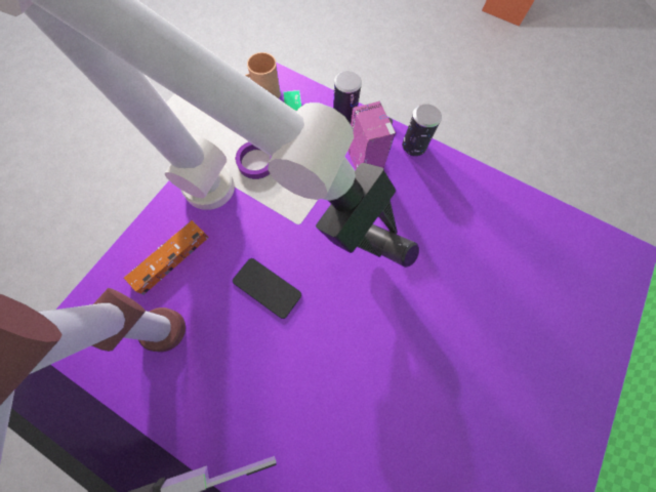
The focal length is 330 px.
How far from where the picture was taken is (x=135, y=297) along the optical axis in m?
0.73

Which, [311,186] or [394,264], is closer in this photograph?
[311,186]

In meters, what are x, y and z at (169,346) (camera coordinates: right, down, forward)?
(-0.319, 0.204, 0.666)

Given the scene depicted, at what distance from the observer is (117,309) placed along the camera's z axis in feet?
1.60

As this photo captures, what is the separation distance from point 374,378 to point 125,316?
47.4cm

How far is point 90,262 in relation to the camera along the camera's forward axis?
1.66 metres

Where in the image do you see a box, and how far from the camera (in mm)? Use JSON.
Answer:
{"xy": [370, 135], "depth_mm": 694}

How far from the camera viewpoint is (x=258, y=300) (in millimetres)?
722

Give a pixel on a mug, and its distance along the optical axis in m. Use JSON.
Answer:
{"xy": [264, 66], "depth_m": 0.877}

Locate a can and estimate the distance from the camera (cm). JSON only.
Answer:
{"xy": [394, 246], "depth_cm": 64.1}

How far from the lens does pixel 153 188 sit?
5.932 ft

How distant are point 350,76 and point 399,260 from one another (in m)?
0.47

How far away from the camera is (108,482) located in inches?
18.17

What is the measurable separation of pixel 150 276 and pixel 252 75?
1.780 ft

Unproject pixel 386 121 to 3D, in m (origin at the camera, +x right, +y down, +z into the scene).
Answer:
(0.126, -0.267, 0.708)

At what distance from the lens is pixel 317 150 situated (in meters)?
0.44

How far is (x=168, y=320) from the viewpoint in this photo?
2.221 ft

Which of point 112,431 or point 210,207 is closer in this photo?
point 112,431

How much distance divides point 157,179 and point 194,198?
1.25 meters

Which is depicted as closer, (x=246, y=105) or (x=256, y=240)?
(x=246, y=105)
